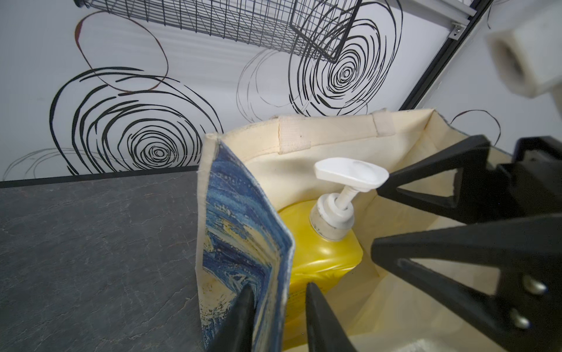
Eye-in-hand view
[request] By how much, and which way, is the yellow white-pump bottle at (x=322, y=256) off to the side of the gripper in m?
[reply] Probably 0.037 meters to the right.
[request] How much further along its pointing direction must the tool tip go to reach the level of the yellow white-pump bottle at (x=322, y=256) in m?
[reply] 0.059 meters from the fingertips.
